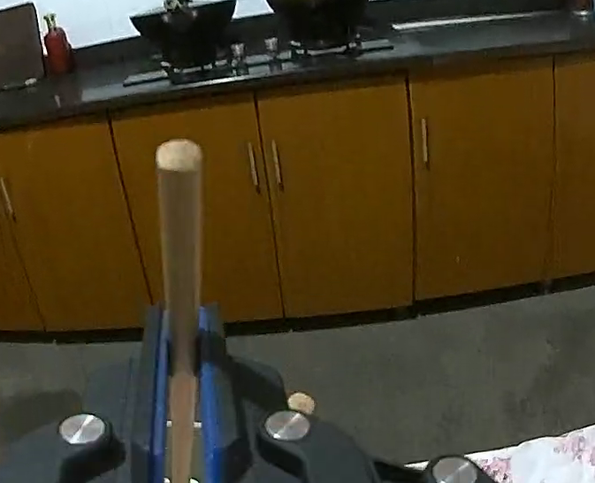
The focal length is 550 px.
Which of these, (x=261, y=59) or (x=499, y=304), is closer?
(x=261, y=59)

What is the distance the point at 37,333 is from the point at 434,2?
179.4cm

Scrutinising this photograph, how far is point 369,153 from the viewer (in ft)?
4.524

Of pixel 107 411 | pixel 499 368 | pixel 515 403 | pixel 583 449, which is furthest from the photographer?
pixel 499 368

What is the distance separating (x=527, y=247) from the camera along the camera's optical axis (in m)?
1.521

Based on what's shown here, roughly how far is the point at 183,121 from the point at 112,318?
67.4 centimetres

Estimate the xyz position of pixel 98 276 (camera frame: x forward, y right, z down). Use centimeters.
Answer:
(153.0, -58.3, 11.0)

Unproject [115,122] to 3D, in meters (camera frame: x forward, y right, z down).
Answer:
(1.320, -0.465, -0.306)

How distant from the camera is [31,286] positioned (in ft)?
5.078

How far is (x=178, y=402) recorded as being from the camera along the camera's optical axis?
119mm

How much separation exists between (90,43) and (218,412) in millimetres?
1961

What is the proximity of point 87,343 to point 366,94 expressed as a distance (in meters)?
1.154

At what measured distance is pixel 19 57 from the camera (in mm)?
1711

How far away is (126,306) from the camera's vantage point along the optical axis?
1.577m

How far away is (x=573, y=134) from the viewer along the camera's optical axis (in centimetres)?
136.5

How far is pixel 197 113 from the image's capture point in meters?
1.318

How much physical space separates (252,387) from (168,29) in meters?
1.468

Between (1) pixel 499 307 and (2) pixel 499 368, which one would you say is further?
(1) pixel 499 307

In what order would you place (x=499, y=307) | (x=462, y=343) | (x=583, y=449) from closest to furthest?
(x=583, y=449), (x=462, y=343), (x=499, y=307)

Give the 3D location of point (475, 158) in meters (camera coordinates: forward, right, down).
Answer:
(1.392, 0.482, -0.208)

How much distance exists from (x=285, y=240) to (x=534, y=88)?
796mm

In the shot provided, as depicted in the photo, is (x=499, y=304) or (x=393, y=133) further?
(x=499, y=304)

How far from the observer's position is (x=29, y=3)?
1.661 metres
